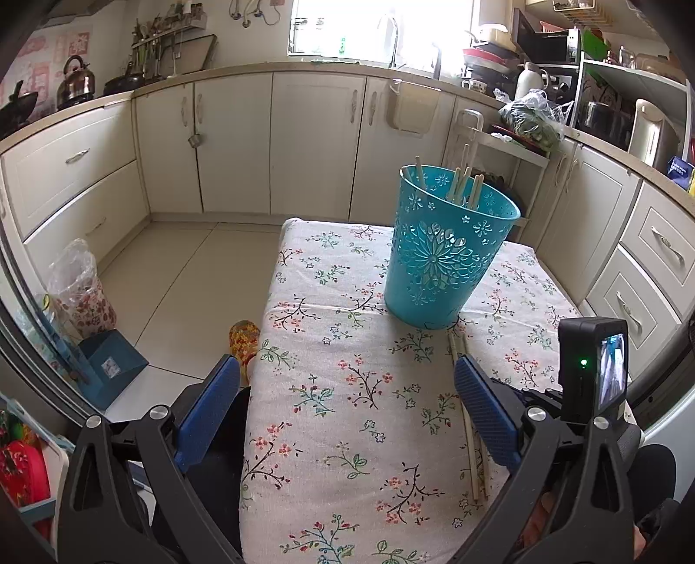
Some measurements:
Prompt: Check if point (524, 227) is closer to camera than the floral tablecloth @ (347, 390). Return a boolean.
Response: False

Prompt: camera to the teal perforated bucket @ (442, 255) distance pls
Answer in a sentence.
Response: The z-distance from the camera to the teal perforated bucket @ (442, 255) is 22.9 centimeters.

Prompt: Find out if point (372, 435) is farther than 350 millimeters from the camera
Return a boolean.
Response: False

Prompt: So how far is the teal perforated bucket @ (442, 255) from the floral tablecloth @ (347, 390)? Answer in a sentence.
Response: The vector from the teal perforated bucket @ (442, 255) to the floral tablecloth @ (347, 390) has a length of 14.9 centimeters.

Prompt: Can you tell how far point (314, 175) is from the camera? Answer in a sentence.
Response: In this image, the depth of point (314, 175) is roughly 107.9 centimeters.

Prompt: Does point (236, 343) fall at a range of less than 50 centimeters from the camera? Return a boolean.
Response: False

